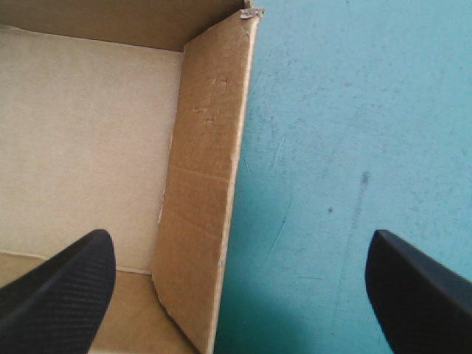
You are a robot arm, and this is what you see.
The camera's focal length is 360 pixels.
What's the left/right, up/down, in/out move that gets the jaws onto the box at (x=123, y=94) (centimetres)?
Left 9.1 cm, up 1.9 cm and forward 18.9 cm.
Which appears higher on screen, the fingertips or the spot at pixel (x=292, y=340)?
The fingertips.
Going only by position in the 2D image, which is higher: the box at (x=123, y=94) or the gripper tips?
The box at (x=123, y=94).
